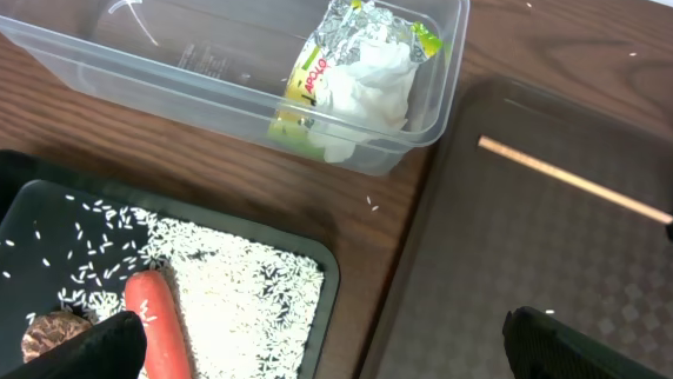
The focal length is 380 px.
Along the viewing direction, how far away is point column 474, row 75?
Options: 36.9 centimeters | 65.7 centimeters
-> 36.9 centimeters
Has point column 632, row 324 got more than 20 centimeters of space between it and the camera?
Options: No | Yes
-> Yes
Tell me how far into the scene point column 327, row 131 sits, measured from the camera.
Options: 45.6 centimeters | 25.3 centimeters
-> 25.3 centimeters
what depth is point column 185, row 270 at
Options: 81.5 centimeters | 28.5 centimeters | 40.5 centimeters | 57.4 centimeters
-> 28.5 centimeters
